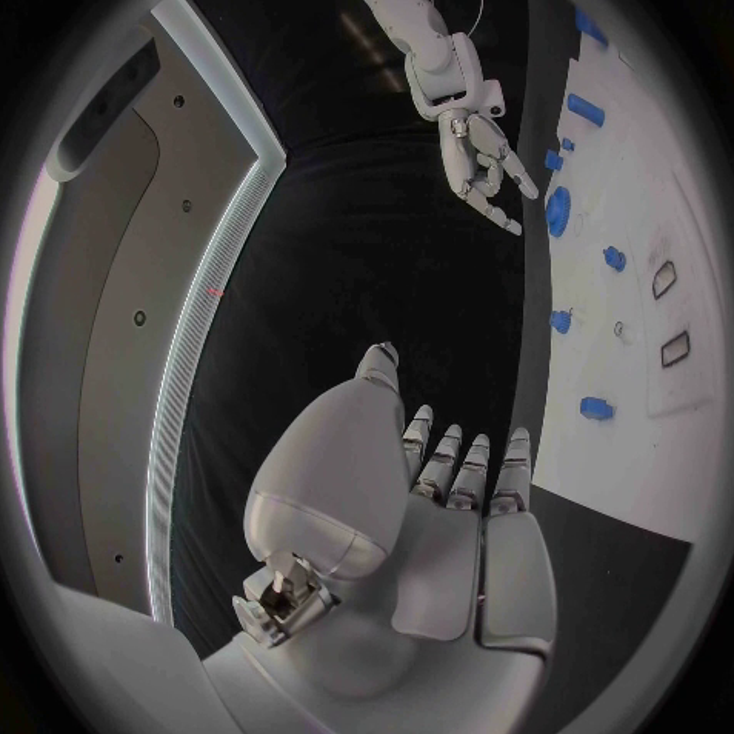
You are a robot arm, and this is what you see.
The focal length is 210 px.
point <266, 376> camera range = 82.9 centimetres.
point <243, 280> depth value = 106.1 centimetres.
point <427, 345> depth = 62.1 centimetres.
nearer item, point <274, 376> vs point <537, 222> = Point <537, 222>.
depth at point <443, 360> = 59.3 centimetres.
